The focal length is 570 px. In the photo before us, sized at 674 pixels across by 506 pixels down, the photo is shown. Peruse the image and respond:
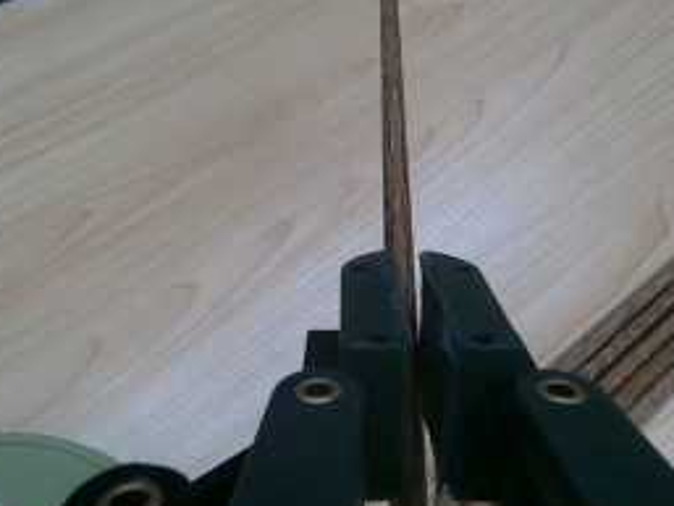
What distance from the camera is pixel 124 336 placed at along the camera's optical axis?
0.23 metres

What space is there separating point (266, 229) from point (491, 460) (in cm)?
18.4

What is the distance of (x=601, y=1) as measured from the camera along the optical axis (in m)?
0.32

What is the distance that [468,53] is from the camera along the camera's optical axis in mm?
304

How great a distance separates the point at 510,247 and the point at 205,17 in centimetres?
21.8

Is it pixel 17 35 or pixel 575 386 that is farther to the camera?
pixel 17 35

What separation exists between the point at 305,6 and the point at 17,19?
0.547 ft

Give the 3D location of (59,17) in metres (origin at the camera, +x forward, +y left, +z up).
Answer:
(0.334, 0.160, 0.136)

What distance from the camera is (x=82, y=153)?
0.910 ft

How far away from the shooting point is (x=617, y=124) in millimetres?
273

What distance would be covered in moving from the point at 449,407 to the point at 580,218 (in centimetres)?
19.3

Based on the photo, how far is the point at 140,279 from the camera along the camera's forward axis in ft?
0.78

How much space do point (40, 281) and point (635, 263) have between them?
24.8cm

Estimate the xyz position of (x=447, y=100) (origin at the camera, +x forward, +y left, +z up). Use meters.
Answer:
(0.286, -0.055, 0.076)

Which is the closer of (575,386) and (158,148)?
(575,386)

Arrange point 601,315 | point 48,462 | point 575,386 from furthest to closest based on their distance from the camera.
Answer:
point 601,315 → point 48,462 → point 575,386

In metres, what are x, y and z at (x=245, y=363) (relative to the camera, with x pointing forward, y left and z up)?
(0.217, 0.035, -0.042)

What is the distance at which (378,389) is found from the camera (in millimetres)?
77

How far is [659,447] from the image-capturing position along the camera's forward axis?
193 mm

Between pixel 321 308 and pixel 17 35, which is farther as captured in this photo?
pixel 17 35

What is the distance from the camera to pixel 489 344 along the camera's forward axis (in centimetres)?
7.7

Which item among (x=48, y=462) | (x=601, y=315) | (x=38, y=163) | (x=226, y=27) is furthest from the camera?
(x=226, y=27)

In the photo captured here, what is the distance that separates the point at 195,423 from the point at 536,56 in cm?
24.7
